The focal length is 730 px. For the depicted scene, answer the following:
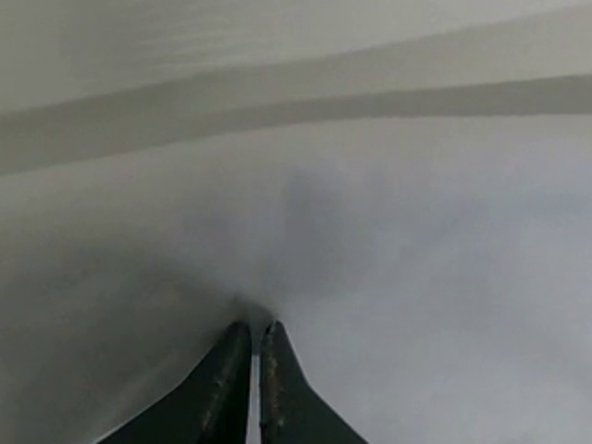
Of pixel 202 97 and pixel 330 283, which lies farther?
pixel 330 283

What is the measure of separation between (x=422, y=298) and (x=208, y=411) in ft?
0.261

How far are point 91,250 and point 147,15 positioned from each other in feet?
0.133

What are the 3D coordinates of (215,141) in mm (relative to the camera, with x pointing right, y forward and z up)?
(-14, 130, 14)

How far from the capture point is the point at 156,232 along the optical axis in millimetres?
131

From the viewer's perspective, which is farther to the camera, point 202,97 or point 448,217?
point 448,217

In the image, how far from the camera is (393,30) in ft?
0.462

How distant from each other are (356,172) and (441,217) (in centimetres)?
2.5

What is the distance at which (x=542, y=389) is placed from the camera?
178mm

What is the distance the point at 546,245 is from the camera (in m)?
0.170

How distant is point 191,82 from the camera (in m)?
0.124

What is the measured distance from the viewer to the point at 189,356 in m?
0.144

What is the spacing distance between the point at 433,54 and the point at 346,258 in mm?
45

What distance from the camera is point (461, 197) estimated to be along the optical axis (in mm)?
159

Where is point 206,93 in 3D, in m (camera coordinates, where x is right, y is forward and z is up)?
(-0.016, 0.126, 0.022)

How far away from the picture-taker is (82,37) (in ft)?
0.371

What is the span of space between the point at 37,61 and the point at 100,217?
0.091 ft

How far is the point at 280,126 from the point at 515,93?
0.057m

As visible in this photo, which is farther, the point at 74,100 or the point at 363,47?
the point at 363,47

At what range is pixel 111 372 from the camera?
0.448ft

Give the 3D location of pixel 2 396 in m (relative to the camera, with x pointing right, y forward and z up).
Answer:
(-0.053, 0.127, -0.031)

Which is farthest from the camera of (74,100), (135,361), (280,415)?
(135,361)

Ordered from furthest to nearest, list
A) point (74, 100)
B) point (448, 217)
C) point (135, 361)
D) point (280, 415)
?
point (448, 217) > point (135, 361) > point (74, 100) > point (280, 415)
